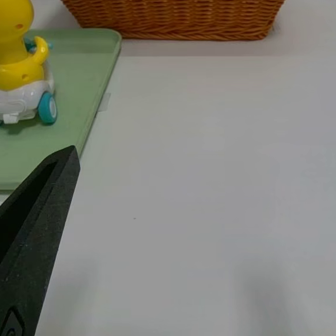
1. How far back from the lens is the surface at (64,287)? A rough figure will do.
Roughly 21 cm.
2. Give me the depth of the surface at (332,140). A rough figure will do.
Roughly 29 cm.
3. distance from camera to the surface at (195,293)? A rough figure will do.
Roughly 20 cm.
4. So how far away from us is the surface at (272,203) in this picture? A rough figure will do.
Roughly 25 cm.
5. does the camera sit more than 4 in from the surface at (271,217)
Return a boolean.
True
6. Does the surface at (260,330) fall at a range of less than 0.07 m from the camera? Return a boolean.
False
